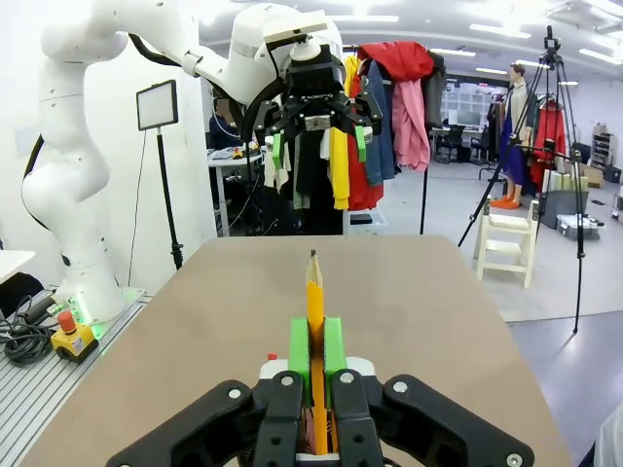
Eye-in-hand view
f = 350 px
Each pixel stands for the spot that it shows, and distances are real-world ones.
How far is the point at [463, 365] from the point at [233, 354]? Round it. Answer: Approximately 31 centimetres.
How far is the point at [411, 351] from the point at [91, 46]? Round it. Answer: Approximately 77 centimetres.
How far is the point at [379, 347] from the point at [303, 68]? Round it. Answer: Approximately 38 centimetres.
